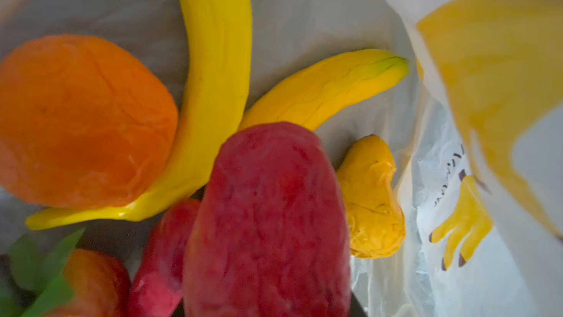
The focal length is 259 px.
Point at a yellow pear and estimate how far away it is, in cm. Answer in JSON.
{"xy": [373, 199], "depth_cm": 17.1}
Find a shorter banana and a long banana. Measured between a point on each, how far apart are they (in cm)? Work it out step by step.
Shorter banana: at (324, 91), depth ≈ 14.1 cm
Long banana: at (213, 59), depth ≈ 10.4 cm
Difference in the image plane ≈ 5.4 cm
Depth difference = 14.1 − 10.4 = 3.7 cm
Total distance = √(difference in the image plane² + depth difference²) = √(5.4² + 3.7²) = 6.5 cm
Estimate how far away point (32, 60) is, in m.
0.08
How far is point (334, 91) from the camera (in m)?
0.14
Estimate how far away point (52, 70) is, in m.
0.08
